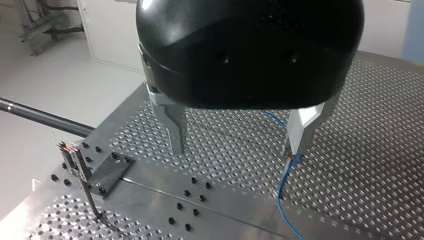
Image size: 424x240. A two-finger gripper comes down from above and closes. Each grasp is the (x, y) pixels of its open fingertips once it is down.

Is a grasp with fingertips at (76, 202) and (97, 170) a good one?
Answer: No

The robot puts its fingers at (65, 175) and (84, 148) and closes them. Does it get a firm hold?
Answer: Yes

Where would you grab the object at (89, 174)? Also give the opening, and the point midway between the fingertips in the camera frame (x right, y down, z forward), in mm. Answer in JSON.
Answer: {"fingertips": [[65, 170], [84, 152]], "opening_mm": 36, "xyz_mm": [-191, 47, 419]}

